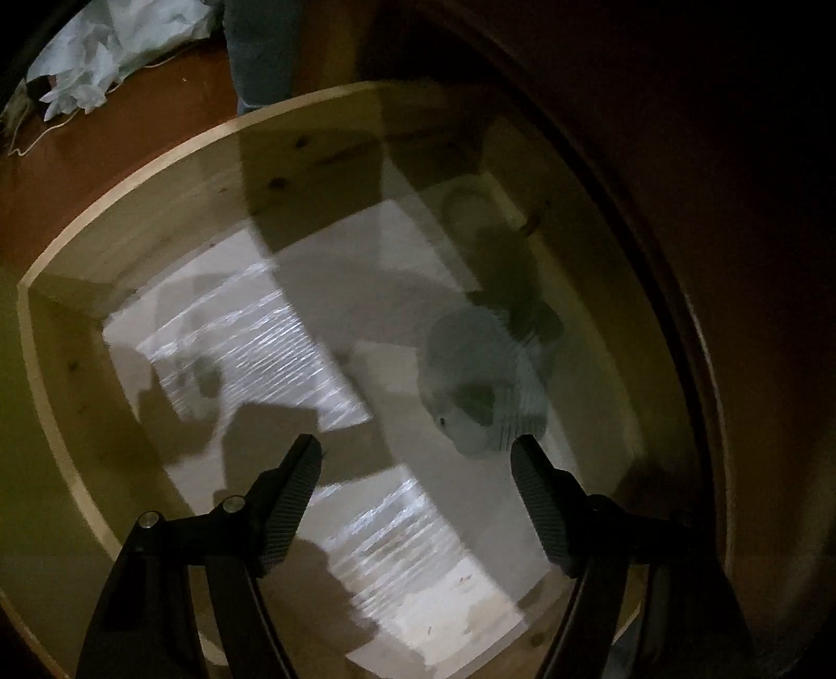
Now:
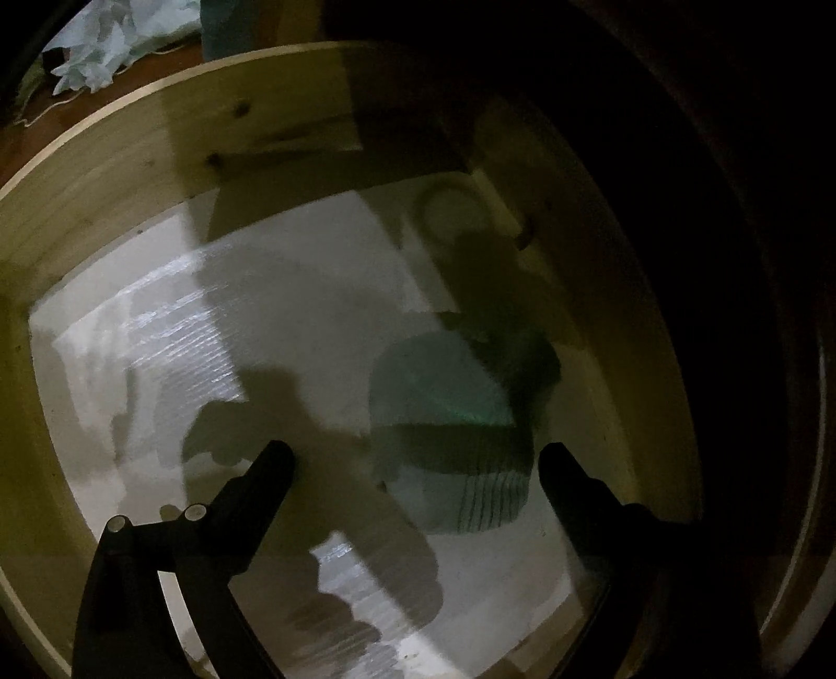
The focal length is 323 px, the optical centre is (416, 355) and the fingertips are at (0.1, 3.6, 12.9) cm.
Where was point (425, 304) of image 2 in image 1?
[458, 287]
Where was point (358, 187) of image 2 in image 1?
[395, 196]
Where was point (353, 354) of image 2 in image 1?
[410, 331]
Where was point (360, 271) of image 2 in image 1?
[405, 265]
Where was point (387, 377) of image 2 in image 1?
[437, 346]
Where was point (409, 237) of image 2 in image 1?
[440, 235]
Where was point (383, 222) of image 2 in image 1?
[418, 225]
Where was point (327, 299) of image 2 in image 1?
[384, 289]
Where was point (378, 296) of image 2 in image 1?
[422, 284]
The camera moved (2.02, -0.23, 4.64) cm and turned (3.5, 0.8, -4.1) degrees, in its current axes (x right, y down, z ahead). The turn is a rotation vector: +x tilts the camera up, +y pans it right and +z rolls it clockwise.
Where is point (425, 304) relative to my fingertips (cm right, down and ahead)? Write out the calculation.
In image 1: (458, 287)
Lens distortion: small
Without the rotation = (458, 287) rotated by (-3.5, -0.8, 4.1) degrees = (457, 310)
Parallax in x = 457 - 425 = 32 px
Pixels from centre = 457 - 416 = 41 px
Depth = (focal length * move right - pixels from centre * move ahead) / parallax = (323 * 2.02 - 41 * 4.64) / 32 = (652.46 - 190.24) / 32 = 462.22 / 32 = 14.4 cm
Right of the camera = (x - centre x) * depth / focal length = (425 - 416) * 14.4 / 323 = 0.4 cm
Down from the camera = (y - centre y) * depth / focal length = (304 - 355) * 14.4 / 323 = -2.3 cm
From the fingertips = (right, down, depth) - fingertips = (0.4, -2.3, 14.4) - (0.1, 3.6, 12.9) = (0.3, -5.9, 1.5) cm
If I closed now, would that point be between the fingertips? no
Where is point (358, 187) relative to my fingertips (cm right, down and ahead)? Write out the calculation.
In image 1: (395, 196)
Lens distortion: too large to triangulate
Depth ≈ 14.9 cm
Right of the camera ≈ -3.0 cm
Down from the camera ≈ -8.7 cm
From the fingertips = (right, down, depth) - fingertips = (-3.0, -8.7, 14.9) - (0.1, 3.6, 12.9) = (-3.1, -12.3, 2.0) cm
If I closed now, would that point be between the fingertips? no
